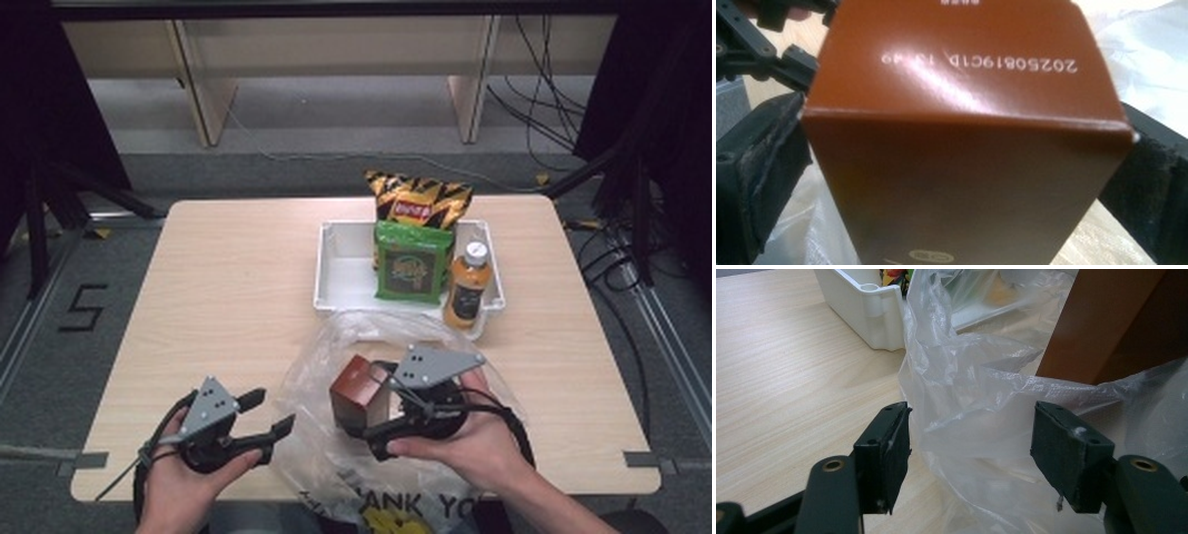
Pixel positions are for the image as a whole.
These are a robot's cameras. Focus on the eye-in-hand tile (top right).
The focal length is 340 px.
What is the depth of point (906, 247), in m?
0.076
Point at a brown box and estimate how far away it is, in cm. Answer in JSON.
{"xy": [966, 103], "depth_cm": 5.7}
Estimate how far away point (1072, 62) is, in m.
0.062
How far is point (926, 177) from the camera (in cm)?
6.5
